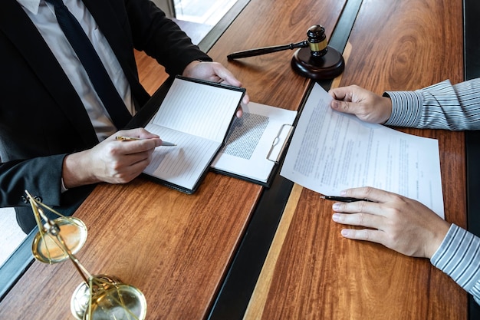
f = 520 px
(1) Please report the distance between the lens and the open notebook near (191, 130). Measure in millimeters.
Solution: ~1019 millimeters.
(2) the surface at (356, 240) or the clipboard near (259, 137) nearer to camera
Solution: The surface at (356, 240).
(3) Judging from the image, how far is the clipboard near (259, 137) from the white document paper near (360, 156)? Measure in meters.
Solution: ~0.195 meters.
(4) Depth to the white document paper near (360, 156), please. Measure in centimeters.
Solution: ~97.2 centimeters.
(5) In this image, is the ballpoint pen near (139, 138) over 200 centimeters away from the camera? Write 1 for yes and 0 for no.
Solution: 0
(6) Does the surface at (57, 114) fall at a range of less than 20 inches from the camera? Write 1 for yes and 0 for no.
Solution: 0
